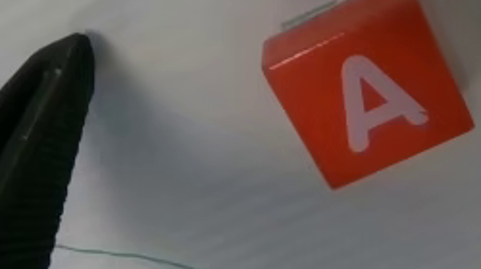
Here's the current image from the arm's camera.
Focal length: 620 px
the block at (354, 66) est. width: 1.1 inches
